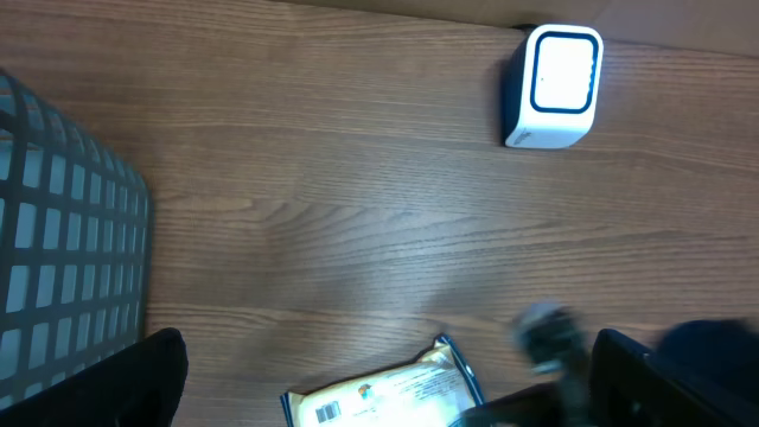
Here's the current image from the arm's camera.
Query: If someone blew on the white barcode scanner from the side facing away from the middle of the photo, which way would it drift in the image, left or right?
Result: left
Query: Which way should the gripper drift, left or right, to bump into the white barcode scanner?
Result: right
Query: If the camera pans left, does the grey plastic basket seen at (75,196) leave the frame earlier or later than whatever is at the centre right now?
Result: later
